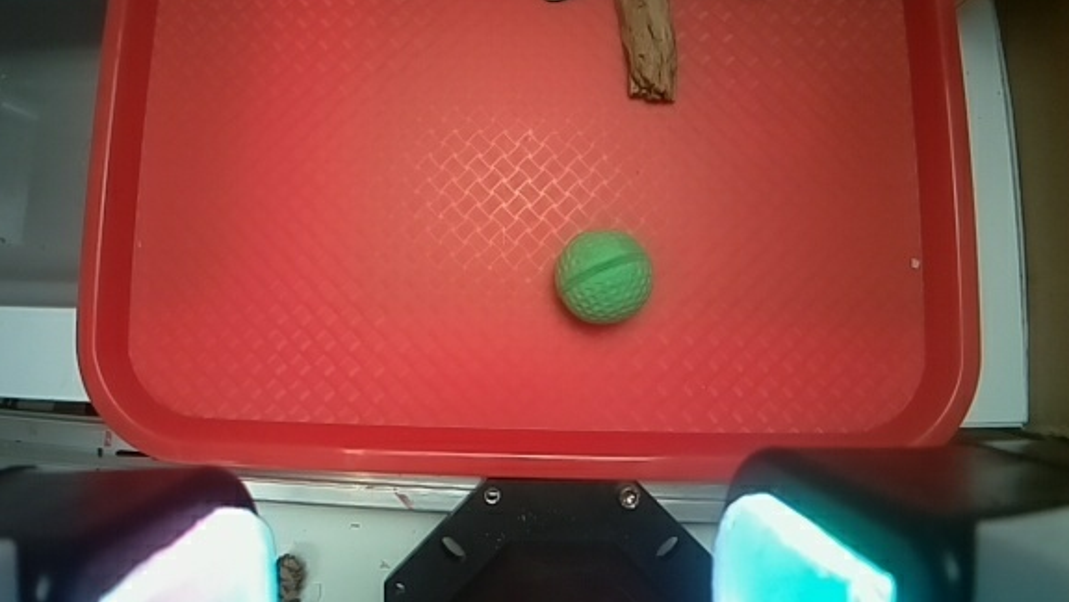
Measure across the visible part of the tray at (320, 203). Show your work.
Actual size ≈ 42.2 cm
Edges: (91, 158), (967, 158)
Apparent size = 967 - 91 = 876 px
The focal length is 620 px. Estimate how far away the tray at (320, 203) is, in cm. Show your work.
Depth = focal length * actual size / apparent size = 620 * 42.2 / 876 = 29.9 cm
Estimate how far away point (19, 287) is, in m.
0.30
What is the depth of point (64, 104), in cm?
31.3
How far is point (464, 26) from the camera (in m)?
0.30
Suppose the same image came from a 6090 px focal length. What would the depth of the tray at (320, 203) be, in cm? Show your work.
Depth = focal length * actual size / apparent size = 6090 * 42.2 / 876 = 293.4 cm
